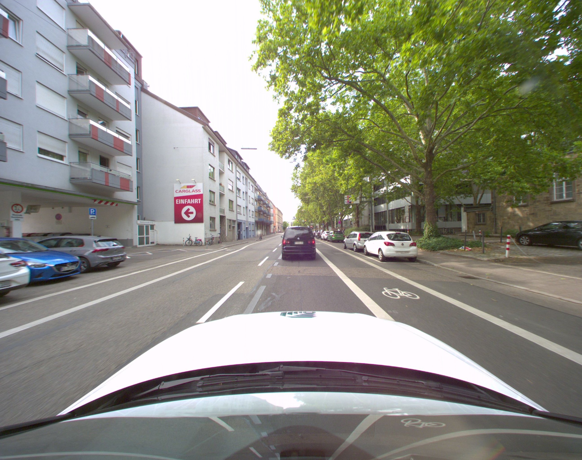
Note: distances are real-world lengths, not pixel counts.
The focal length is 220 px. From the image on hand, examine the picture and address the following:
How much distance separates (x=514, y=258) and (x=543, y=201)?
61.2 ft

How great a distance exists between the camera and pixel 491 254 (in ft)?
34.3

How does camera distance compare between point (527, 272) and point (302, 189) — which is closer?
point (527, 272)

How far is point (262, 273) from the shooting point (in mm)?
7531

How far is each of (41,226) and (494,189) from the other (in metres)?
42.0

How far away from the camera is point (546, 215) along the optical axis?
2051cm

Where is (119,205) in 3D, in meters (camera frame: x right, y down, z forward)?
(-15.35, -1.97, 19.00)

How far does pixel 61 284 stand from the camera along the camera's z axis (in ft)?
22.5

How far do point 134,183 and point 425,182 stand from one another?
2381 centimetres

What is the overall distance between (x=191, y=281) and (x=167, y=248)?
49.8ft

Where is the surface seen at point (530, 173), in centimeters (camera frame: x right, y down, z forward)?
(1553, -361, 1439)

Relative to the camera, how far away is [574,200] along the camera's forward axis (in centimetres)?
1838

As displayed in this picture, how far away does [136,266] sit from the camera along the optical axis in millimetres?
10214

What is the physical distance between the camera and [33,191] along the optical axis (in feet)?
40.3

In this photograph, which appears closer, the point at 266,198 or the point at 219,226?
the point at 219,226

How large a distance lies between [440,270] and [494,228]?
25328 millimetres

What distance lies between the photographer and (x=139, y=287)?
6093 mm

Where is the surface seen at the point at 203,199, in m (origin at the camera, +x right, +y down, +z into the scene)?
(-9.32, -2.94, 22.19)

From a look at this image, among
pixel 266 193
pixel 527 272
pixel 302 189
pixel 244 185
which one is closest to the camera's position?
pixel 527 272

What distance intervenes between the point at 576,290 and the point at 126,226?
85.1 ft

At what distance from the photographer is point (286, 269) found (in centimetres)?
838

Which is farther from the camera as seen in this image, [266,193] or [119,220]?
[266,193]

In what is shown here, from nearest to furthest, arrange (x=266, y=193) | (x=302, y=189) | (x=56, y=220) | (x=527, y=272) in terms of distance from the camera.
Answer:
(x=527, y=272)
(x=56, y=220)
(x=302, y=189)
(x=266, y=193)
